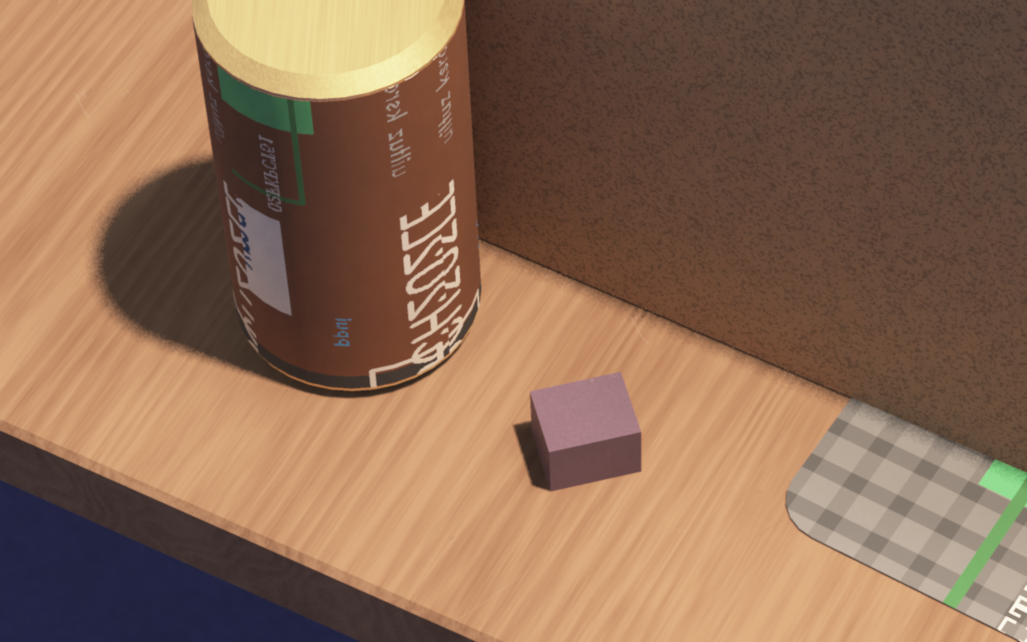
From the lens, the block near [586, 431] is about thirty-four inches away.
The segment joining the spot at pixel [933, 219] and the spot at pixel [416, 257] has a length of five inches.
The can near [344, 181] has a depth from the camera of thirty-three inches.
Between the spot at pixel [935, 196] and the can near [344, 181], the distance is six inches.
